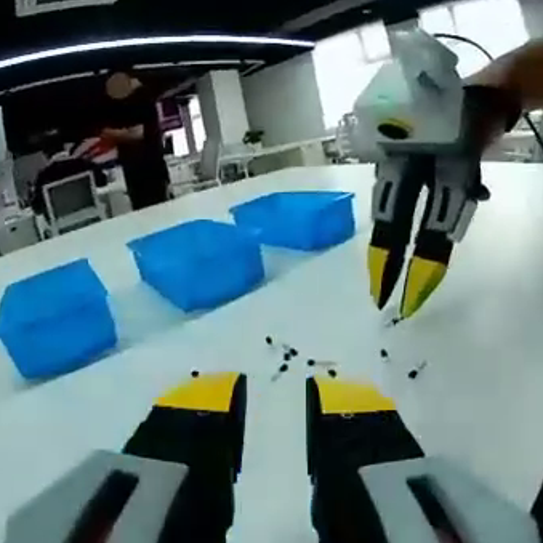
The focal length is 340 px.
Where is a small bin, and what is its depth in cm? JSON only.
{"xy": [290, 220], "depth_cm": 44.1}
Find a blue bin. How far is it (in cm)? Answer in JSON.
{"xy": [55, 321], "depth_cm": 24.2}
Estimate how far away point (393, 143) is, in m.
0.23
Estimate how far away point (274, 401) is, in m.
0.19
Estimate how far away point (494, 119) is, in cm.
21.0
